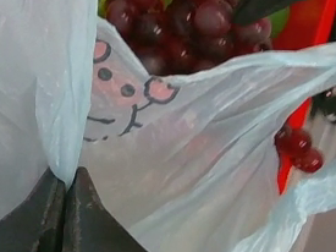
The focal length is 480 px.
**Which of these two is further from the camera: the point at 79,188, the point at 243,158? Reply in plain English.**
The point at 243,158 lies farther out.

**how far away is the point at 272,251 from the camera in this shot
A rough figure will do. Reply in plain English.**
About 0.21 meters from the camera.

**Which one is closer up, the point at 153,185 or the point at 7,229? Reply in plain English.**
The point at 7,229 is in front.

